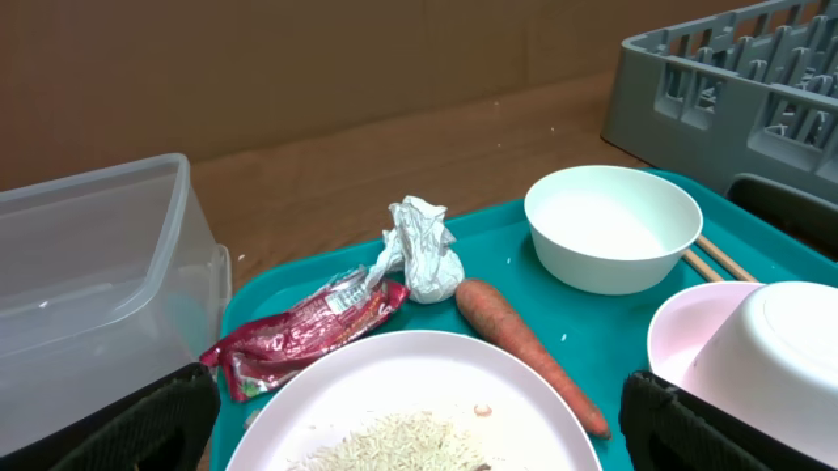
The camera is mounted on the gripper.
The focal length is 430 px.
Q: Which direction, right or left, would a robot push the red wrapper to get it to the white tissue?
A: Right
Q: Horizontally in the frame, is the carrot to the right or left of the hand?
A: Right
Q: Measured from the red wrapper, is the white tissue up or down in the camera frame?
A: Up
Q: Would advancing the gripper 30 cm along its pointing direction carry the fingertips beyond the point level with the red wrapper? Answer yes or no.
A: Yes
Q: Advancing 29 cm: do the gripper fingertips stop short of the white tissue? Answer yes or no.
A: No
